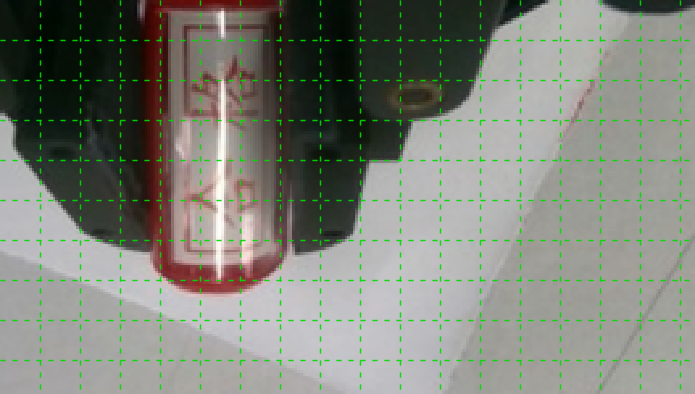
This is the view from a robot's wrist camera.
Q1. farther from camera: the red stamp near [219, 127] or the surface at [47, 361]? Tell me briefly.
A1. The surface at [47, 361], by depth.

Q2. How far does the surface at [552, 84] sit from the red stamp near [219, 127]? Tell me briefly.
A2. It's about 0.073 m.

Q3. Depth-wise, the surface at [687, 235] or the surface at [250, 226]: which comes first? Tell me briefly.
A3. That would be the surface at [250, 226].

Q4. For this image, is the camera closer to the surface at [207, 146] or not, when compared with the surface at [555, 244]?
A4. Yes

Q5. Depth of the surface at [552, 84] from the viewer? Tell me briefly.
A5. Looks like 0.138 m.

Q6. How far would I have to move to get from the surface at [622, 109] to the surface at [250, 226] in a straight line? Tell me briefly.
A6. The distance is about 0.084 m.

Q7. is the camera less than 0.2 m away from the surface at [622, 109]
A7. Yes

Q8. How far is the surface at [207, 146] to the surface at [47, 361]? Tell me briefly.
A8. It comes to 0.085 m.

